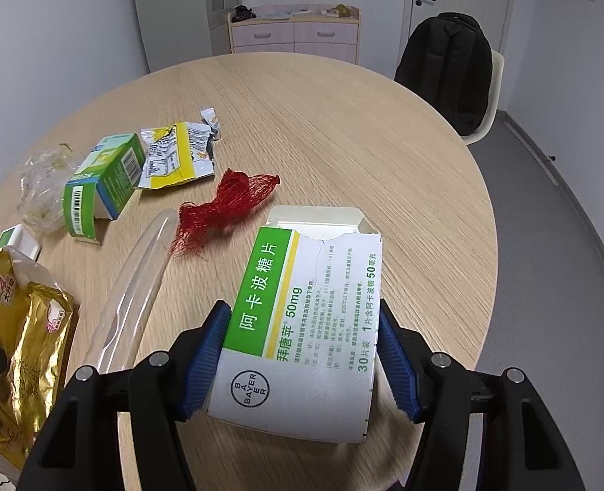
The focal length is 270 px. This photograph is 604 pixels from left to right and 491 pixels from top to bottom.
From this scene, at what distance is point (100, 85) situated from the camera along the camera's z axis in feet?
2.61

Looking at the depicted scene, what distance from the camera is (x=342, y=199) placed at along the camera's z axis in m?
0.21

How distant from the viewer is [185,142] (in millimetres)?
232

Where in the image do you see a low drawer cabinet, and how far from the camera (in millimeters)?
[296,34], 1256 millimeters

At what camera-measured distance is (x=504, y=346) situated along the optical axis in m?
0.79

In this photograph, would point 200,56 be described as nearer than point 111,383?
No

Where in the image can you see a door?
(460, 3)

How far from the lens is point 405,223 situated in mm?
191

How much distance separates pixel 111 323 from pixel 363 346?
0.16 meters

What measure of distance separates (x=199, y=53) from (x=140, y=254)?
1.33m

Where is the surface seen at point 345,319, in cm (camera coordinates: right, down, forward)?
(1.7, 2.9, 10.2)

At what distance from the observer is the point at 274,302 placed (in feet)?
0.35

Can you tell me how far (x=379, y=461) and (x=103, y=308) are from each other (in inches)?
7.74

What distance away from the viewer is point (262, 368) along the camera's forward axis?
9.2 cm

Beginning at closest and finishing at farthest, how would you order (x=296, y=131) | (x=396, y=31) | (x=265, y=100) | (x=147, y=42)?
(x=296, y=131)
(x=265, y=100)
(x=147, y=42)
(x=396, y=31)

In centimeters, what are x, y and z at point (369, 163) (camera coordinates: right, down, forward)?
(6.2, -7.4, 23.5)

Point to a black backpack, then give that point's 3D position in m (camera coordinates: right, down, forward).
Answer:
[451,69], at (0.484, -0.568, 0.649)

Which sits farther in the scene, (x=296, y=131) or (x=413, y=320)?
(x=296, y=131)

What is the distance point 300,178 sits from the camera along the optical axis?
8.80 inches

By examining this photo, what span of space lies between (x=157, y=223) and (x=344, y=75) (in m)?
0.38

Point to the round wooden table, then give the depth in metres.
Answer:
(340,126), 0.276 metres
